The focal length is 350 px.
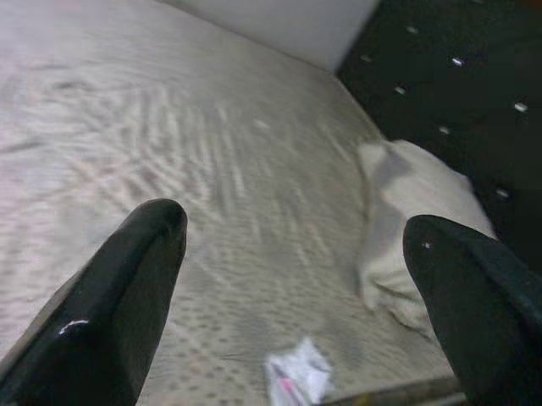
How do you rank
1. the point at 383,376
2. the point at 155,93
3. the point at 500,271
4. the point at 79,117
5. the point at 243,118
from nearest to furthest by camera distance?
the point at 500,271
the point at 383,376
the point at 79,117
the point at 155,93
the point at 243,118

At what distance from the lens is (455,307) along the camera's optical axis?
0.078 m

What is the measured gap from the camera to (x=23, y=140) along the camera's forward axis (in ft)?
1.631

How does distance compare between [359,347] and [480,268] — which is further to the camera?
[359,347]

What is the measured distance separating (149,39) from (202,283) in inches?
28.73

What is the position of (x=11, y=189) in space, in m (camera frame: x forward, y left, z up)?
(0.439, 0.340, 0.019)

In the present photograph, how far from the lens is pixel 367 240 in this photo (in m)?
0.685

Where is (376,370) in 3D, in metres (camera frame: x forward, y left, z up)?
(0.524, -0.156, -0.256)

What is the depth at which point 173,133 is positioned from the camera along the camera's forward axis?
680 mm

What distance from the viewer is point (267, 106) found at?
0.970 m

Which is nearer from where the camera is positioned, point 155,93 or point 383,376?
point 383,376

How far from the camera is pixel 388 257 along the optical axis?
0.603 m

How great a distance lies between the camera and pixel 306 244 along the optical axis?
64.9cm

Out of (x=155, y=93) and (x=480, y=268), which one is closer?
(x=480, y=268)

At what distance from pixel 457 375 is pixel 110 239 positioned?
8.4 cm

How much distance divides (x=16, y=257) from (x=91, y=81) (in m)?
0.415

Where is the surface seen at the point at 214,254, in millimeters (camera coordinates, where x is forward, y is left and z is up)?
(523, 91, -76)

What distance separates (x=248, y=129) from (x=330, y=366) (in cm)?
55.7

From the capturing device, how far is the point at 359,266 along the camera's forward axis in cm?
64.3

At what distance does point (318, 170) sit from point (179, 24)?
25.87 inches

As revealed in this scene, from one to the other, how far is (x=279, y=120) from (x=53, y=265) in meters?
0.686

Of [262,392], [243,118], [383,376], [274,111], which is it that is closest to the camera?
[262,392]

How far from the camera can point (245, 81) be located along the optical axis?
1016mm
